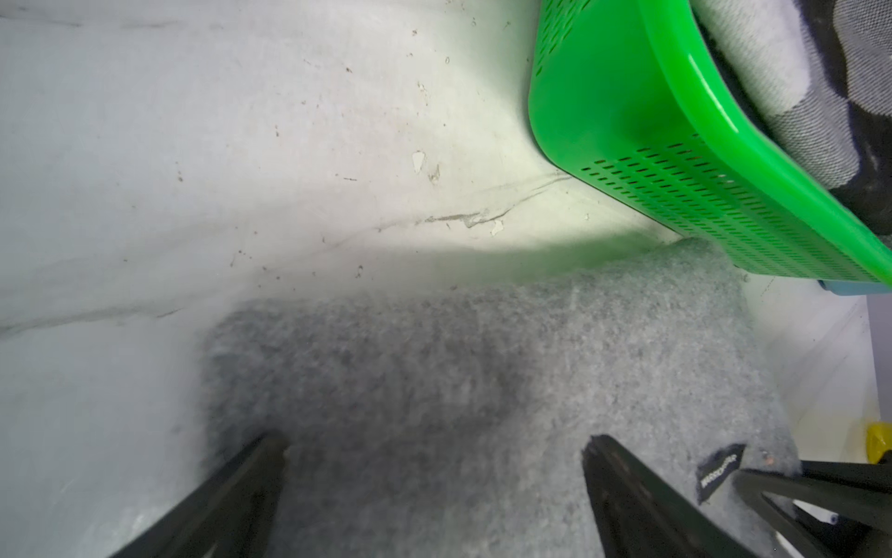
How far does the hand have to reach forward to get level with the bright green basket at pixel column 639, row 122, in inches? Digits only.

3.4

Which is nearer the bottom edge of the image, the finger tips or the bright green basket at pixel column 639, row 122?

The finger tips.

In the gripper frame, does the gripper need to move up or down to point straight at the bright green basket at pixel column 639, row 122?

up

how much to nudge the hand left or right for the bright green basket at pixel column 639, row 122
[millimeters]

86 right

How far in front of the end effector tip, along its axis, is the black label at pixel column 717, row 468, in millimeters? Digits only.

55

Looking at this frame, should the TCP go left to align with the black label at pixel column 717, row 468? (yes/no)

No.

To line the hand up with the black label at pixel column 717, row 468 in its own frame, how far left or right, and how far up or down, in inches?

6.5 right, 3.7 down

